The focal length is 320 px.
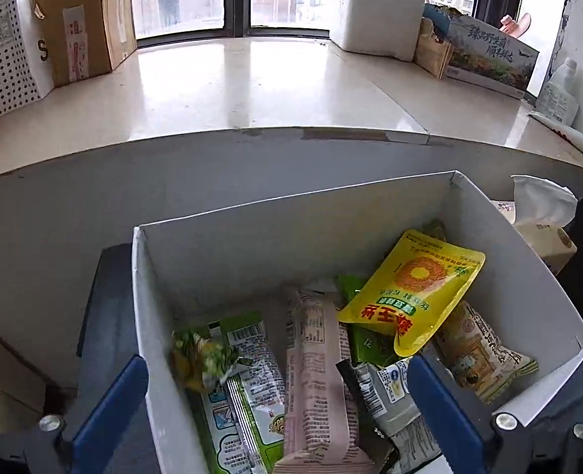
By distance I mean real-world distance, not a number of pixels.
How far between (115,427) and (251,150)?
0.255 m

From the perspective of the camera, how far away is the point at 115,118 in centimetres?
29.3

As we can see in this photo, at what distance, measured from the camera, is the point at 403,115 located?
1.096 ft

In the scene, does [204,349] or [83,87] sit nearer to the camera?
[204,349]

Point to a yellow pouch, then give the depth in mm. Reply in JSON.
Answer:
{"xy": [414, 293], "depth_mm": 235}

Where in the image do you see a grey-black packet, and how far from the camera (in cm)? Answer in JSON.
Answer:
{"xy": [383, 396], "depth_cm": 17.2}

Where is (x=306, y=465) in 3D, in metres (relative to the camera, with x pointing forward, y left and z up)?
(0.154, -0.010, -0.137)

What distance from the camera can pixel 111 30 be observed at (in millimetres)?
413

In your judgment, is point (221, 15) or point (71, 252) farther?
point (221, 15)

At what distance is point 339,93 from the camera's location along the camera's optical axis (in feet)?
1.186

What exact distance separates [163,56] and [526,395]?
72.2cm

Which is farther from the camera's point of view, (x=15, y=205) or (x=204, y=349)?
(x=15, y=205)

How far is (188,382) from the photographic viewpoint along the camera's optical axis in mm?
203

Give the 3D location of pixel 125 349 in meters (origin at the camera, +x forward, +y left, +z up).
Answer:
(0.245, 0.152, -0.101)

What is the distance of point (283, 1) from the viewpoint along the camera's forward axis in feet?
2.053

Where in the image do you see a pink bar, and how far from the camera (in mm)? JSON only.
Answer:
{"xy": [317, 386], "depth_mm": 191}

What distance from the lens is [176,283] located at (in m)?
0.232

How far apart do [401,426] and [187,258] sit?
0.613 ft

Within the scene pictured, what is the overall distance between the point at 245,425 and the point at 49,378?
74.2 centimetres

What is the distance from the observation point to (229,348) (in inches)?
9.40

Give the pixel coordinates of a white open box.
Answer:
(163, 299)
